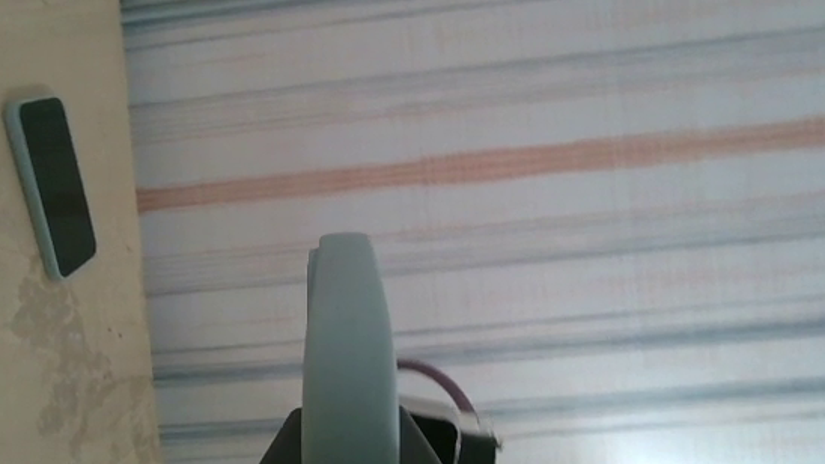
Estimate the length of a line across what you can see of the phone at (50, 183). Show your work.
Actual span ~ 14.6 cm
Opposite edges: (30, 100), (73, 271)
Apparent span = sqrt((73 - 30)**2 + (271 - 100)**2) = 176 px
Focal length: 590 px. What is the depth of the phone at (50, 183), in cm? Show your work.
Distance from the camera = focal length * actual span / apparent span = 590 * 14.6 / 176 = 48.9 cm
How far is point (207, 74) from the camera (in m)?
0.731
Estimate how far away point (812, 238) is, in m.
0.682
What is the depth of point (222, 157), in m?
0.732
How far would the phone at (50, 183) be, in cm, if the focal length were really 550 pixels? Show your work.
Distance from the camera = focal length * actual span / apparent span = 550 * 14.6 / 176 = 45.6 cm
